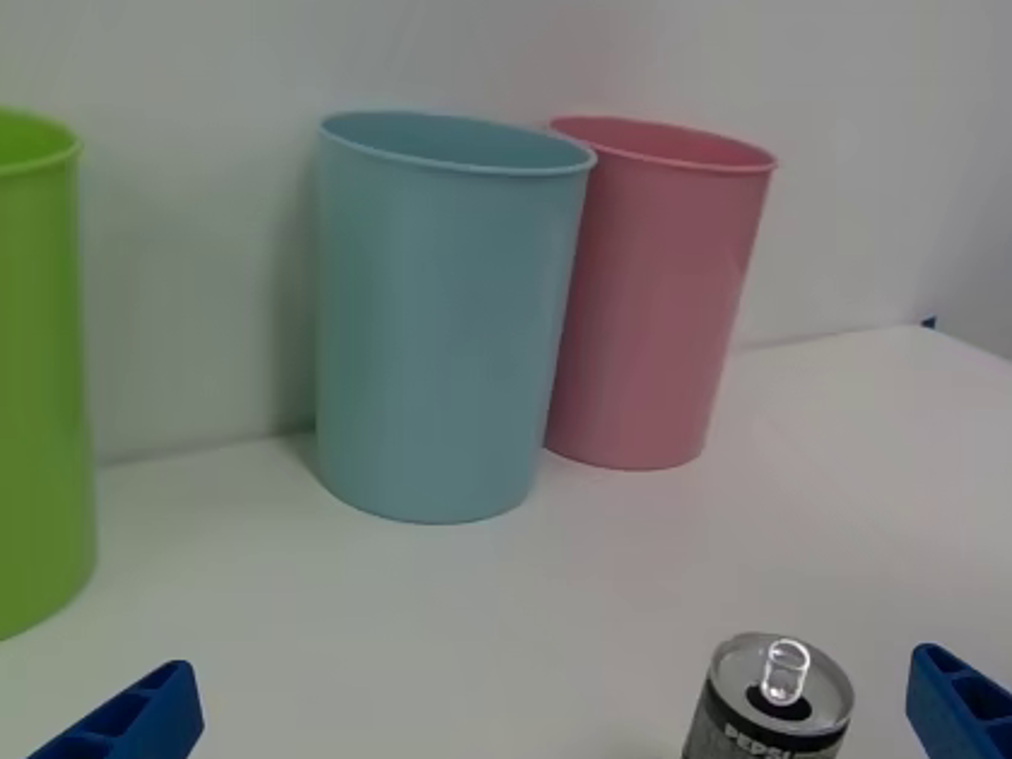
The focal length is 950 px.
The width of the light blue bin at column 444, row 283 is 14.5 cm.
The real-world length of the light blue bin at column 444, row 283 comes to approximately 26.6 cm.
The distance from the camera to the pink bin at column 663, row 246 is 61.7 cm.
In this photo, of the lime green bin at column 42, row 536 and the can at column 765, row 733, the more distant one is the lime green bin.
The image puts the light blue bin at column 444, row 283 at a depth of 52.3 cm.
